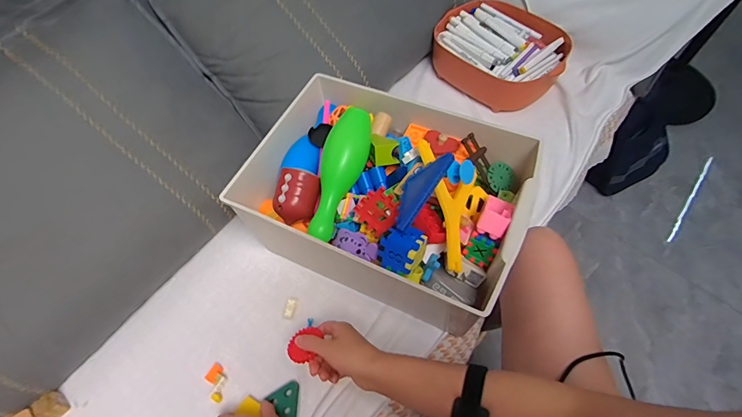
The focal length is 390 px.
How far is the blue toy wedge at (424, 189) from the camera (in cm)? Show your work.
Edges: (449, 152), (396, 229)
Real size ≈ 12.5 cm
Size in pixels = √((449 - 396)² + (229 - 152)²) = 93 px
Depth = focal length × real size / size in pixels = 390 × 12.5 / 93 = 52.4 cm
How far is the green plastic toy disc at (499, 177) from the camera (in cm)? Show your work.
Edges: (497, 162), (497, 193)
Real size ≈ 5.1 cm
Size in pixels = 193 - 162 = 31 px
Depth = focal length × real size / size in pixels = 390 × 5.1 / 31 = 64.2 cm
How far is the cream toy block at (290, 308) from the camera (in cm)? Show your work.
Edges: (294, 297), (286, 319)
Real size ≈ 3.7 cm
Size in pixels = √((294 - 286)² + (319 - 297)²) = 23 px
Depth = focal length × real size / size in pixels = 390 × 3.7 / 23 = 62.7 cm
